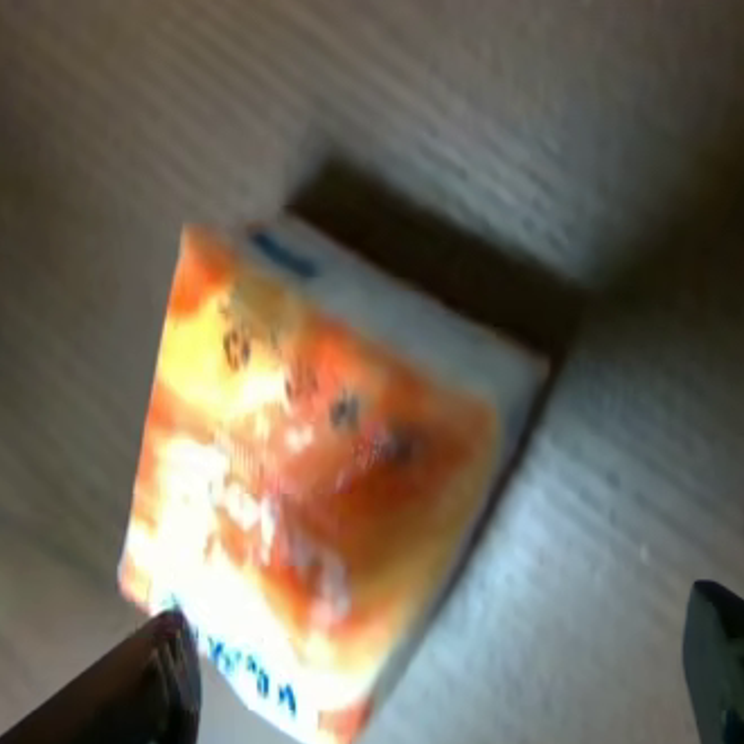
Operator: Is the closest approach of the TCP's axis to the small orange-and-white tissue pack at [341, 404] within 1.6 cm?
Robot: no
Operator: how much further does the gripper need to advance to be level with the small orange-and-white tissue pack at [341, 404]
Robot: approx. 0.4 in
